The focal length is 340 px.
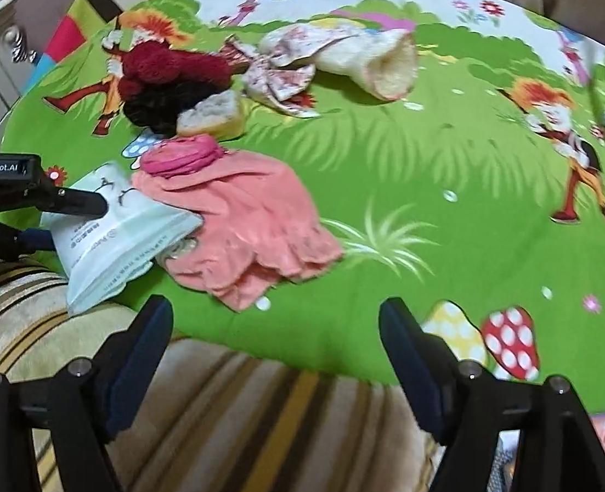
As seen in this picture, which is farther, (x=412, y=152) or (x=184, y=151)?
(x=412, y=152)

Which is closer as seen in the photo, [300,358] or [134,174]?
[300,358]

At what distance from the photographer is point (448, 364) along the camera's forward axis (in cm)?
8.2

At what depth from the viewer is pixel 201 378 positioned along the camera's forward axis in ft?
0.534

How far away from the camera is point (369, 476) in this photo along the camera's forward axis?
0.131 metres

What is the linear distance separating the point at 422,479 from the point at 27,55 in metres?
0.783

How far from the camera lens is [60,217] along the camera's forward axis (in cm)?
21.4

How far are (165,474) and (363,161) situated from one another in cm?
27.7

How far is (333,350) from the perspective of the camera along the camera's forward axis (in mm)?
217

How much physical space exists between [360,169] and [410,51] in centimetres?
16.3

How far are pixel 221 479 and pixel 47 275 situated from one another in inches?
8.21

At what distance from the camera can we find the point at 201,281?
22.6 cm

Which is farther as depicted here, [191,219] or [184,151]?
[184,151]

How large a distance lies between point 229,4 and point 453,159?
0.503 m

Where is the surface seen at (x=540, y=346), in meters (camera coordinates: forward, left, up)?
(0.204, -0.182, -0.082)

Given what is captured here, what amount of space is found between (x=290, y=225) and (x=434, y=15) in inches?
19.03

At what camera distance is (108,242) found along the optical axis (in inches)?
7.85

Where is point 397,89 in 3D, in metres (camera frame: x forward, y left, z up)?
(0.336, -0.109, 0.169)

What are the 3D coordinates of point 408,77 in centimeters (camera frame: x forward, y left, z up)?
(33.5, -12.4, 18.6)

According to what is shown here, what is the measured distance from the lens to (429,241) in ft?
0.829

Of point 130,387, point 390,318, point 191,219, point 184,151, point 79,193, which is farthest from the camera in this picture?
point 184,151

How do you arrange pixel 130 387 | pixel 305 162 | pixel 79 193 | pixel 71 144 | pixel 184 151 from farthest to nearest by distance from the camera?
pixel 71 144, pixel 305 162, pixel 184 151, pixel 79 193, pixel 130 387

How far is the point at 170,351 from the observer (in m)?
0.175
